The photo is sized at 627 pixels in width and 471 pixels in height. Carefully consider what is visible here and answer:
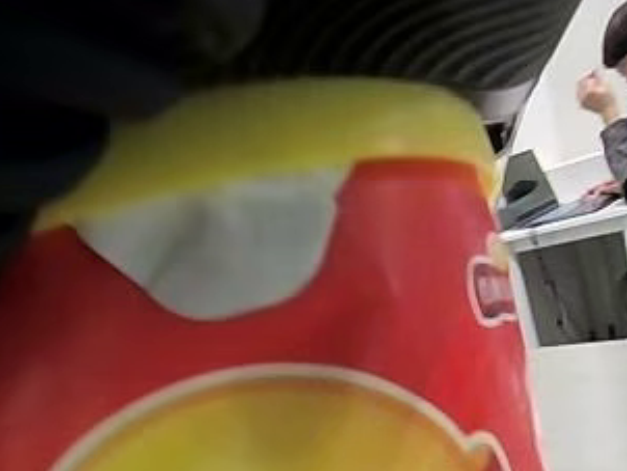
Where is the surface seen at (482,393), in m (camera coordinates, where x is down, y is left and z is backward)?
(0.019, -0.020, -0.077)

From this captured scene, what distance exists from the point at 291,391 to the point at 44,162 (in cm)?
3.3

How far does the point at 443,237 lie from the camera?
0.078 metres

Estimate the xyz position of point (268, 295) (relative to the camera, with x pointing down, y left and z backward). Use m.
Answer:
(0.006, 0.005, -0.069)

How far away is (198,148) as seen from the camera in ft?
0.228

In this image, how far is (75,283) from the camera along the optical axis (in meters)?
0.069

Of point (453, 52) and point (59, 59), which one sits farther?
point (453, 52)

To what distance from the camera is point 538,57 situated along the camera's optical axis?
3.39 inches

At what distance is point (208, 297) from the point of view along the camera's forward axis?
0.224 ft

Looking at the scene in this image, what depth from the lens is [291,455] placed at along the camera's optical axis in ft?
0.216

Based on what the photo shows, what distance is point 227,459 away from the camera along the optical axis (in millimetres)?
65

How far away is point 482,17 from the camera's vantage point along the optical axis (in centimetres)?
7.6

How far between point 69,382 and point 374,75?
46mm

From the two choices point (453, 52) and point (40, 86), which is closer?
point (40, 86)

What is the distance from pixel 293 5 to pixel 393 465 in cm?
4.8

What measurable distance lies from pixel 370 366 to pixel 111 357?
28mm

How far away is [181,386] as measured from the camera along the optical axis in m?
0.067

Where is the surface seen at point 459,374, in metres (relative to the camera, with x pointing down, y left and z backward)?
(0.016, -0.017, -0.076)

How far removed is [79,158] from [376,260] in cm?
3.2
